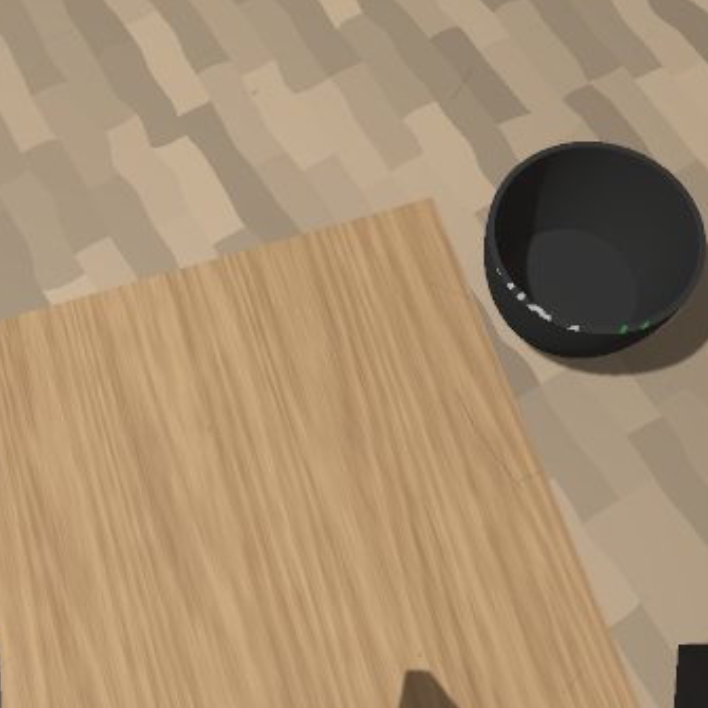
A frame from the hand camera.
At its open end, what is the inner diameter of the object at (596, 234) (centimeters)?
5.2 cm.
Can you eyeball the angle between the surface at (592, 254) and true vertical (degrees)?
90 degrees.
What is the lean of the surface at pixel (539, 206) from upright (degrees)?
16 degrees.
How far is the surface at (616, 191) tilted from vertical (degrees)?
10 degrees.
